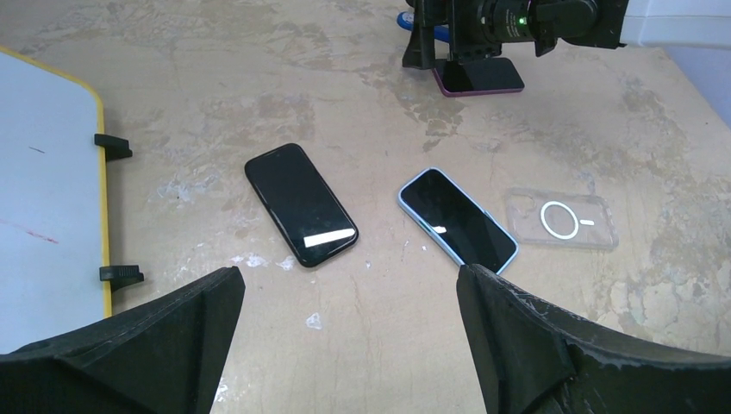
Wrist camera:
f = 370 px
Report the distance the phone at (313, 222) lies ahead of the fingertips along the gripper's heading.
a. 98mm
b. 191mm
b.
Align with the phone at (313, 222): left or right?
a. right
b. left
b.
